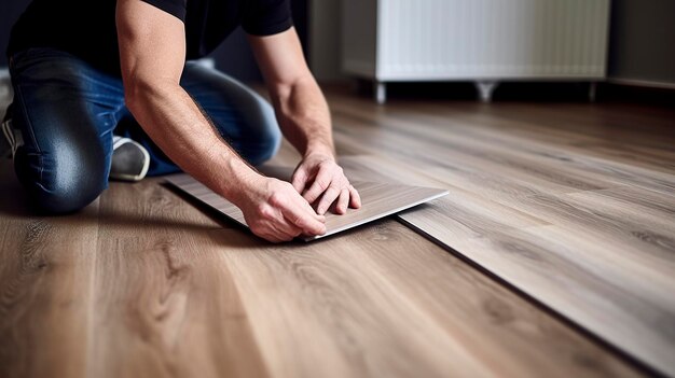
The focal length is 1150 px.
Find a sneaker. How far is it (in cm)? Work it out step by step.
Pixel: (128, 159)
Edge pixels: (120, 137), (136, 180)
Span in pixels = √((136 - 120)² + (180 - 137)²) = 46 px
Physical span ≈ 8.9 cm
Distance from the camera = focal length · physical span / span in pixels = 1150 · 8.9 / 46 = 222.5 cm
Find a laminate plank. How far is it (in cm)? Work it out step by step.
Pixel: (333, 221)
Edge pixels: (167, 180), (443, 195)
Span in pixels = √((443 - 167)² + (195 - 180)²) = 276 px
Physical span ≈ 46.9 cm
Distance from the camera = focal length · physical span / span in pixels = 1150 · 46.9 / 276 = 195.4 cm
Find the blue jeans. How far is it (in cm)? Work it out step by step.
Pixel: (98, 111)
Edge pixels: (14, 126), (273, 115)
Span in pixels = √((273 - 14)² + (126 - 115)²) = 259 px
Physical span ≈ 46.7 cm
Distance from the camera = focal length · physical span / span in pixels = 1150 · 46.7 / 259 = 207.4 cm
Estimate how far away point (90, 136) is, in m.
2.03
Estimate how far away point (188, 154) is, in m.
1.74
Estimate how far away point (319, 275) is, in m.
1.63
